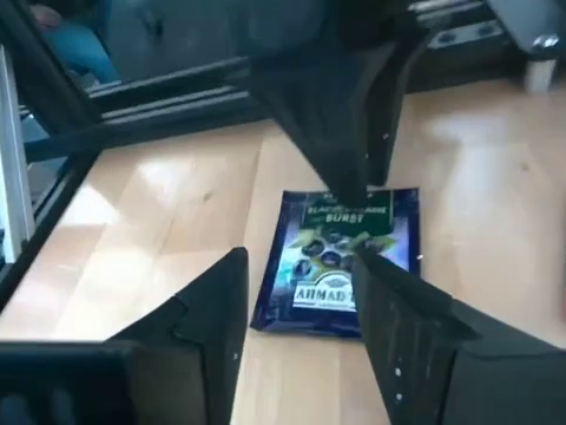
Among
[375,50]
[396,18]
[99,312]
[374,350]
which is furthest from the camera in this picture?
[99,312]

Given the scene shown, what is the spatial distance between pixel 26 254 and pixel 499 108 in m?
0.290

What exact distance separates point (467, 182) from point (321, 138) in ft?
0.247

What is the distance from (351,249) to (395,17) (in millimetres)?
99

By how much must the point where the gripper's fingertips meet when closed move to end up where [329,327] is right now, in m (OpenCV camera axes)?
(0.013, 0.026, 0.040)

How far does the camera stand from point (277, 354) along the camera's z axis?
0.492 feet

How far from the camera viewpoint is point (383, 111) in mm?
185

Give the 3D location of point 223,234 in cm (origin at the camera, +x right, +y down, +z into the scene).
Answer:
(-3.2, 1.1, 20.1)

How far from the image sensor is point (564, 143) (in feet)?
0.604

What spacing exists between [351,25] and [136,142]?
213 millimetres

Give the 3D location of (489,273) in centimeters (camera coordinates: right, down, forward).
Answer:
(7.9, 2.3, 15.1)

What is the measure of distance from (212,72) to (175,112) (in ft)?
0.151

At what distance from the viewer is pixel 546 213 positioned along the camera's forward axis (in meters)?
0.162

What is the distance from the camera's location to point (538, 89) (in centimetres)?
21.3

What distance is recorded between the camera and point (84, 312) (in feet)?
0.623

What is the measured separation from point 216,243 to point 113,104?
0.595 ft

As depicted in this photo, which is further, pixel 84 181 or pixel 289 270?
pixel 84 181

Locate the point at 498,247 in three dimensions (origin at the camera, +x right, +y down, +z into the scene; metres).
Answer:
(0.086, 0.014, 0.157)

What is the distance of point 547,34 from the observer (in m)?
0.204

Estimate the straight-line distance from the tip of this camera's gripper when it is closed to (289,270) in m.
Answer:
0.063

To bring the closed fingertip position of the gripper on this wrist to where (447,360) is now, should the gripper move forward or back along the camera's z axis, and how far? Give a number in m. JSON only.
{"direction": "back", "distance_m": 0.044}

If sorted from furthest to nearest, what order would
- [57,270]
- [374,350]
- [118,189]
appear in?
[118,189] → [57,270] → [374,350]

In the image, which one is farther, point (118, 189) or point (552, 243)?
point (118, 189)

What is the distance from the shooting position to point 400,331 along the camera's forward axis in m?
0.082

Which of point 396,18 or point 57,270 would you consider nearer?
point 396,18

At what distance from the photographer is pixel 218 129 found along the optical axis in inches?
10.79

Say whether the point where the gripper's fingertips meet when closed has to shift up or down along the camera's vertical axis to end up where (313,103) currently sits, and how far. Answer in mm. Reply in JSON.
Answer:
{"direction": "up", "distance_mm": 60}
